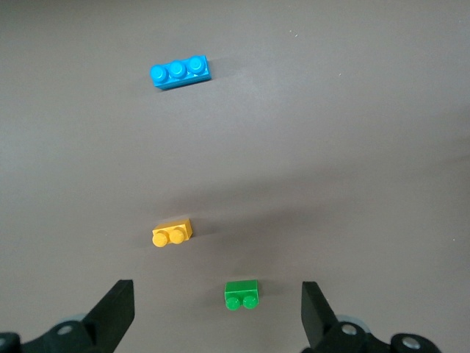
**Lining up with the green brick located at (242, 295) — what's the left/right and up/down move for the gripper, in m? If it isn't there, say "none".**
0.020 meters right, then 0.186 meters down

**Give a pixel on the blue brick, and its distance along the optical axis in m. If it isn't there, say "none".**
(181, 72), 0.458 meters

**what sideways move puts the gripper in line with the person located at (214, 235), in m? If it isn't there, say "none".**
none

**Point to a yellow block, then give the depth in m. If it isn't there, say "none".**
(173, 234), 0.500 meters

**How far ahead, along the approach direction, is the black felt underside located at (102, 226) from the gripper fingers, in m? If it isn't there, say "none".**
none

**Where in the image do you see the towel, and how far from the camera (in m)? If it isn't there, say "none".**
none

